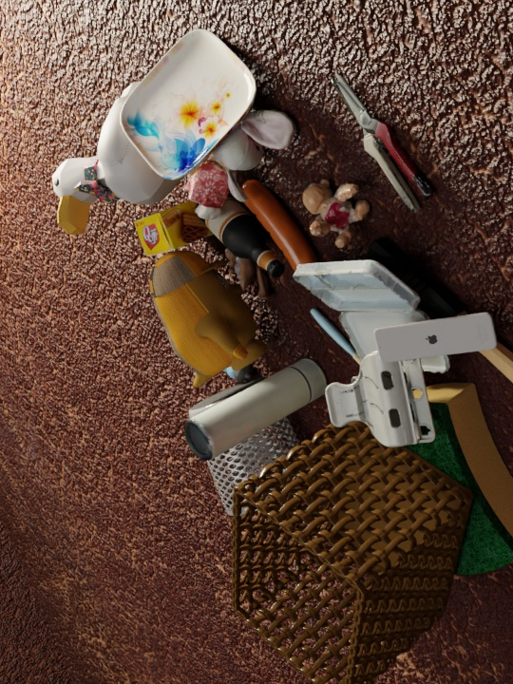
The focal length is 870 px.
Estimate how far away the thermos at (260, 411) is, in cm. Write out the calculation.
Edge pixels: (187, 442), (320, 367)
Physical size across the view ≈ 22.6 cm
Size in the image = √((320 - 187)² + (442 - 367)²) = 153 px
Depth = focal length · physical size / size in the image = 870 · 22.6 / 153 = 128.5 cm
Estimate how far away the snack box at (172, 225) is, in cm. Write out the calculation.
Edge pixels: (140, 244), (203, 220)
Physical size across the view ≈ 10.5 cm
Size in the image = √((203 - 140)² + (244 - 220)²) = 67 px
Depth = focal length · physical size / size in the image = 870 · 10.5 / 67 = 136.3 cm
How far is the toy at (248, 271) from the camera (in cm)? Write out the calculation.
Edge pixels: (229, 249), (264, 298)
Physical size across the view ≈ 9.3 cm
Size in the image = √((264 - 229)² + (298 - 249)²) = 60 px
Depth = focal length · physical size / size in the image = 870 · 9.3 / 60 = 134.9 cm
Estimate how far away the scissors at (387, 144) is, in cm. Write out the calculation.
Edge pixels: (334, 73), (424, 199)
Physical size across the view ≈ 18.8 cm
Size in the image = √((424 - 334)² + (199 - 73)²) = 155 px
Depth = focal length · physical size / size in the image = 870 · 18.8 / 155 = 105.5 cm
